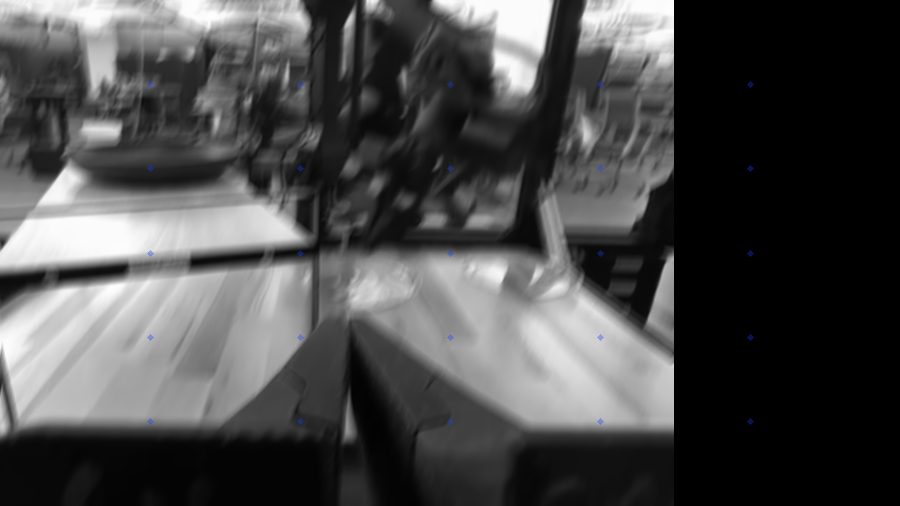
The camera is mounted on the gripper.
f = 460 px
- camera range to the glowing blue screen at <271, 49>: 116.9 inches
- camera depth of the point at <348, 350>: 3.4 inches
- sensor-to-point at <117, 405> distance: 14.1 inches
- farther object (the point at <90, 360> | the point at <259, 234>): The point at <90, 360>
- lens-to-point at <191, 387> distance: 15.2 inches
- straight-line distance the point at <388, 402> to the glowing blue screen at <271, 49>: 127.2 inches
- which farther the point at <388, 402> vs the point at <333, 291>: The point at <333, 291>
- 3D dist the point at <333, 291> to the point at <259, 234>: 10.8 inches
